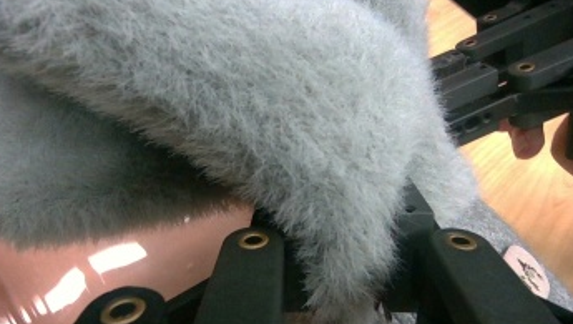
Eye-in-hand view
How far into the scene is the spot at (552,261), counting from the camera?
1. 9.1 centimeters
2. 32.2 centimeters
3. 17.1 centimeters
2
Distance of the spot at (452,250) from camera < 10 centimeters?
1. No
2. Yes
2
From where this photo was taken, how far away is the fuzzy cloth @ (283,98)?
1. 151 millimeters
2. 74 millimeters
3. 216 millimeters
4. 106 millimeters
2
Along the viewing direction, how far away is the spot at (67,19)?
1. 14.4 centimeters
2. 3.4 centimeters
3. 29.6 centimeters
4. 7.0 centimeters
4
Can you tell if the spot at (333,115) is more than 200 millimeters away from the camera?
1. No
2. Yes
1
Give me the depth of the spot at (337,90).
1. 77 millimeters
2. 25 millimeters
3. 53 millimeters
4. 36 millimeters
1
